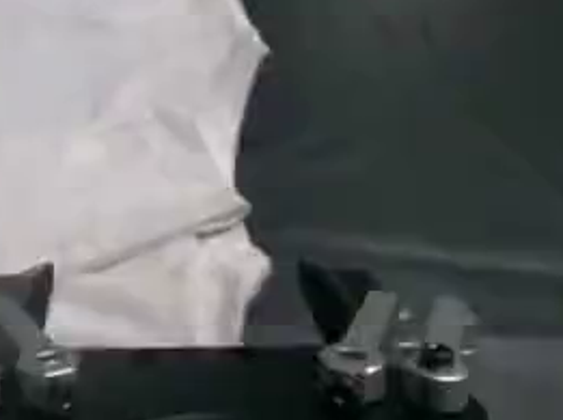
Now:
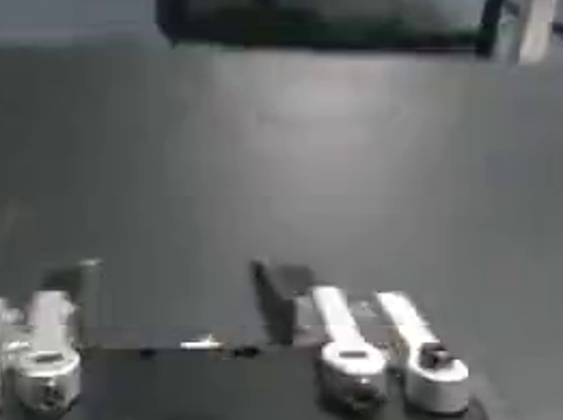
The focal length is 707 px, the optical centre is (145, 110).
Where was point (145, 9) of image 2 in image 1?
out of view
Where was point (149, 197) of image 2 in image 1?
out of view
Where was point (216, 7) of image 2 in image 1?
out of view
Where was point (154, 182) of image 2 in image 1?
out of view
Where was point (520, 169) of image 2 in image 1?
out of view
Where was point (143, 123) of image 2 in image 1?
out of view
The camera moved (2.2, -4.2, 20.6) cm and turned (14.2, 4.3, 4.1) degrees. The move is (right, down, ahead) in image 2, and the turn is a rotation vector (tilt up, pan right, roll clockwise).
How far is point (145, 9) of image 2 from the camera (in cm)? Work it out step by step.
In image 1: out of view, so can't triangulate
Estimated depth ≈ 297.9 cm
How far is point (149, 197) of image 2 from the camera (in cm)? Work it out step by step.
In image 1: out of view, so can't triangulate
Estimated depth ≈ 35.4 cm
